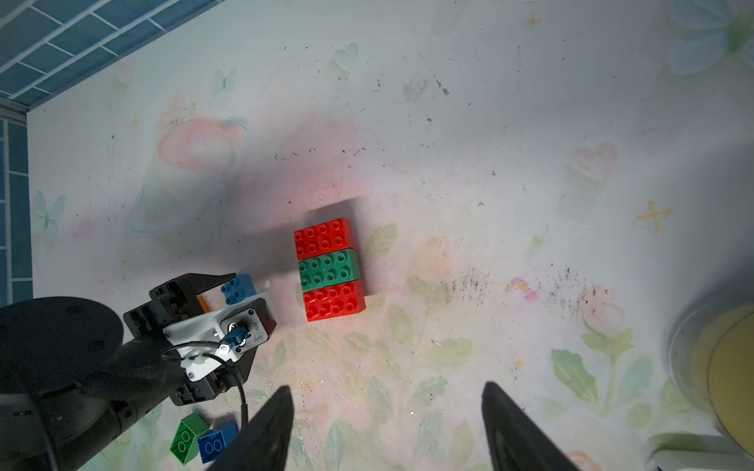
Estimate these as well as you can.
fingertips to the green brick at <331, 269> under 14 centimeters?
no
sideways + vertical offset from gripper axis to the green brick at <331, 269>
5.5 centimeters to the left; 6.4 centimeters down
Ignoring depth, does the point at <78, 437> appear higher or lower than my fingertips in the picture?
lower
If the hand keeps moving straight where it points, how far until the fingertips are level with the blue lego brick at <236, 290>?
21.3 centimeters
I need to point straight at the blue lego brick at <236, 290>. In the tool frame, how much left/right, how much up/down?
18.5 centimeters to the left; 11.2 centimeters down
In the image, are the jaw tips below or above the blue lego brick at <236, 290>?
below
